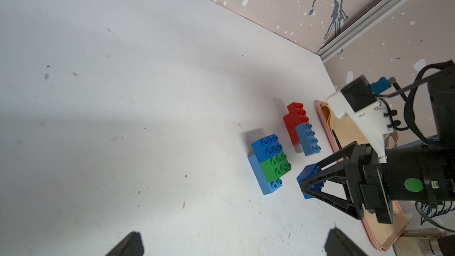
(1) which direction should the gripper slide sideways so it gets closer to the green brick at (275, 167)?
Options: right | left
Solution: right
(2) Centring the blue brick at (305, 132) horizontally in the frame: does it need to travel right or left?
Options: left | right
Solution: left
